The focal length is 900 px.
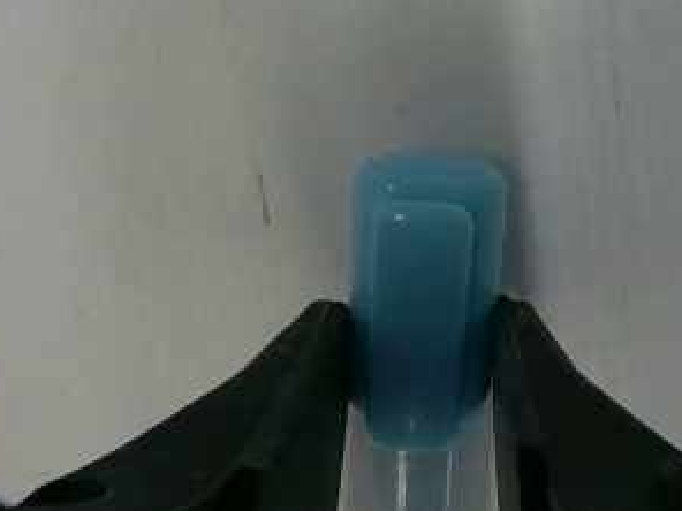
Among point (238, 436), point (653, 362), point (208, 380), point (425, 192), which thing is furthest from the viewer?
point (208, 380)

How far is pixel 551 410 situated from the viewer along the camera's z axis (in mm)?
94

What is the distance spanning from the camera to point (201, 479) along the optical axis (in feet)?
0.260

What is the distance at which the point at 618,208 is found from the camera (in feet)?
0.474

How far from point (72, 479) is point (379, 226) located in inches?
2.53

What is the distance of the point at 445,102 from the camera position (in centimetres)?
14.5

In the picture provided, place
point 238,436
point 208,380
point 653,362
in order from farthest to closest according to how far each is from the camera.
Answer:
1. point 208,380
2. point 653,362
3. point 238,436

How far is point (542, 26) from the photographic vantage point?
0.136m

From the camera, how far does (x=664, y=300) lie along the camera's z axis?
5.86 inches

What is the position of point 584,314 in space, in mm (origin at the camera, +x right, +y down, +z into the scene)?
(42, 10, 153)

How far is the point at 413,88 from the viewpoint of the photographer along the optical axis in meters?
0.145

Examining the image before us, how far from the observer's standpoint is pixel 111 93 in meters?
0.158

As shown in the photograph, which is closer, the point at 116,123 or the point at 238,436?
the point at 238,436

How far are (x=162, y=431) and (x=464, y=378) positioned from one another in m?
0.058

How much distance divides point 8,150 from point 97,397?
0.051 m

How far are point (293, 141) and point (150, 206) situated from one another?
1.18 inches

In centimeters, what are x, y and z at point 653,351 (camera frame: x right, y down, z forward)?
(5.5, 1.7, 15.3)

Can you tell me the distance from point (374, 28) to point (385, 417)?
0.062 m

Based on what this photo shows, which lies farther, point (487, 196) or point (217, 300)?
point (217, 300)

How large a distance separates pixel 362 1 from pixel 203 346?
7.2 centimetres

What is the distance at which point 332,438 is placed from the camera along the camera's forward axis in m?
0.126

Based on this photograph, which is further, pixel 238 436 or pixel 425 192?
pixel 425 192

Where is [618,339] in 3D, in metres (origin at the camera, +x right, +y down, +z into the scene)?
(0.049, 0.015, 0.154)
